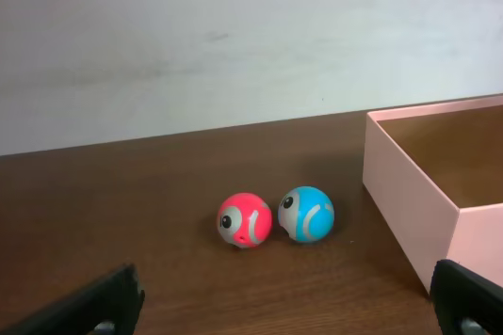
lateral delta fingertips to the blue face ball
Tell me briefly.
Looks like 1.6 centimetres right.
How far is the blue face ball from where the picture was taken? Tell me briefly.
It's about 30.2 centimetres away.
